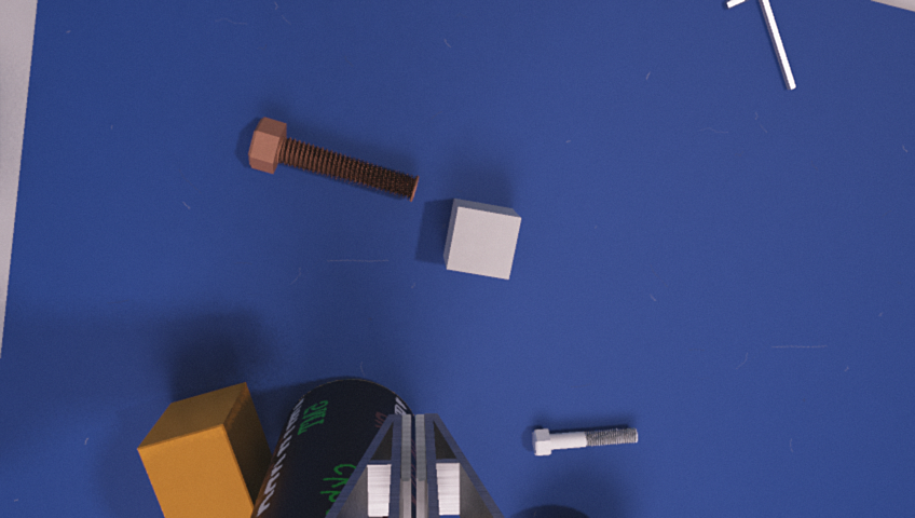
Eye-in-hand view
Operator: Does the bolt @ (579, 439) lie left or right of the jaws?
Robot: right
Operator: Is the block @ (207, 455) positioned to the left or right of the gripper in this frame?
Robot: left
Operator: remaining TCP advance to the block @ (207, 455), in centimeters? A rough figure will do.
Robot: 8 centimeters
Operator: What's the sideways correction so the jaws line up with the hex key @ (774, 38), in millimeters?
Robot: 130 millimeters right
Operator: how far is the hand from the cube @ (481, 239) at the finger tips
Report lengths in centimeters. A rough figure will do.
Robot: 10 centimeters
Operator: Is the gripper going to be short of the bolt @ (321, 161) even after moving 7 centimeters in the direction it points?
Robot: yes
